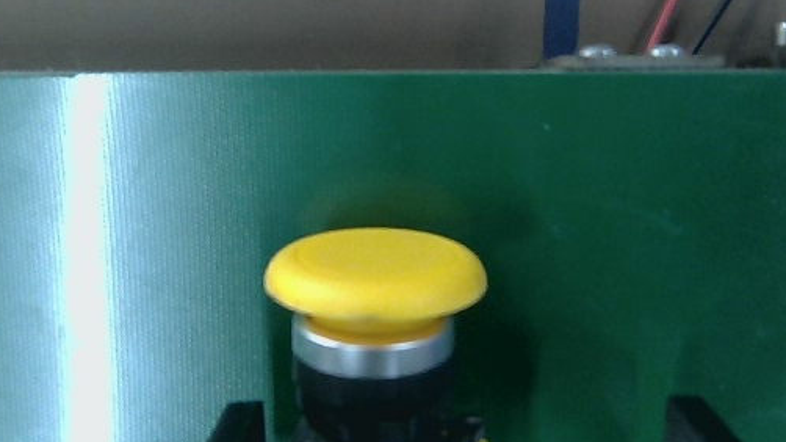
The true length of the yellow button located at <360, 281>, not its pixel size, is 40 millimeters.
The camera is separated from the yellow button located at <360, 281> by 126 millimeters.
